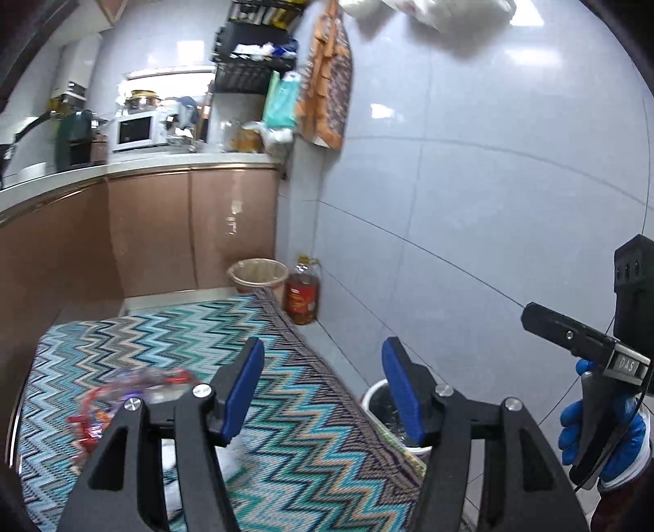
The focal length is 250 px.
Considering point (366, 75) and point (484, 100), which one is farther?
point (366, 75)

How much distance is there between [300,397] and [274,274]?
0.950 m

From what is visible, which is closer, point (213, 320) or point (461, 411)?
point (461, 411)

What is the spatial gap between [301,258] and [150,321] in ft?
2.691

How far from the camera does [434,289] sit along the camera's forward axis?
0.627m

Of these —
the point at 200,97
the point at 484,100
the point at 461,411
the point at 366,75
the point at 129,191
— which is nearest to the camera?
the point at 461,411

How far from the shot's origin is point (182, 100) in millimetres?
994

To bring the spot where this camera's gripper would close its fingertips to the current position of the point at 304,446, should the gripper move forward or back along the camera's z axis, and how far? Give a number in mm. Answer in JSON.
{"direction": "forward", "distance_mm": 141}

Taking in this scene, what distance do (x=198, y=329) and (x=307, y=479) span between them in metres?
0.344

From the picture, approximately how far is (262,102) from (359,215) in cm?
126.7

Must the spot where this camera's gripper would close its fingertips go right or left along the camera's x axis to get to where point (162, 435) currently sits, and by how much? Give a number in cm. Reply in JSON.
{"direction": "left", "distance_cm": 5.5}

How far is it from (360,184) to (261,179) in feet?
1.854

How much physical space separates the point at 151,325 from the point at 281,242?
3.047 feet

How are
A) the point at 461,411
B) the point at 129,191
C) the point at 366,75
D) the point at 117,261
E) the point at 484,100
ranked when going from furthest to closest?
the point at 117,261, the point at 129,191, the point at 366,75, the point at 484,100, the point at 461,411

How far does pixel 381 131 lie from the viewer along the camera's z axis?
71.8 cm

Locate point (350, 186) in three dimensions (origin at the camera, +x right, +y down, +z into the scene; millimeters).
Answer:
(103, -342, 921)

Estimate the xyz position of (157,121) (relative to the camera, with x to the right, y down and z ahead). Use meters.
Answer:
(-1.068, -0.991, 1.124)

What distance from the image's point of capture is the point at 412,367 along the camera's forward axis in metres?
0.091

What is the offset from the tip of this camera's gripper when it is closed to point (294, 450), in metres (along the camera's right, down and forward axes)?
(-0.037, 0.188, 0.133)

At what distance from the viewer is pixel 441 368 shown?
2.032 ft

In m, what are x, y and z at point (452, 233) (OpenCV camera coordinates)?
(0.316, -0.103, 0.554)

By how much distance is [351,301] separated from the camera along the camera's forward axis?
3.315ft

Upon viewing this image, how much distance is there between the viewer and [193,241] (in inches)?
45.27

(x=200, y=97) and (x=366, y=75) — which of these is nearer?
(x=366, y=75)

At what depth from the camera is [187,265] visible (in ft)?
3.887

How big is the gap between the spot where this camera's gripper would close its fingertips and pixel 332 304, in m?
1.044

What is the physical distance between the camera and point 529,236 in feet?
1.216
